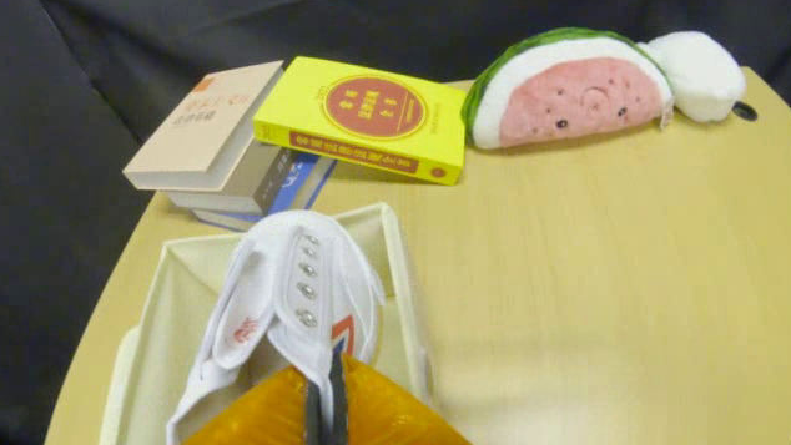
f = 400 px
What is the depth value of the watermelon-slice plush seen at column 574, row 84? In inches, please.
about 16.0in
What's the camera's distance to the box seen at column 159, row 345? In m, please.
about 0.256m
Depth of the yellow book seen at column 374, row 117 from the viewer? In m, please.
about 0.485m
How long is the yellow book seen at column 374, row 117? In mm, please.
about 254mm
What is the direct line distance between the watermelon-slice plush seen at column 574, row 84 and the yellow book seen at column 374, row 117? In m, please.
about 0.253m
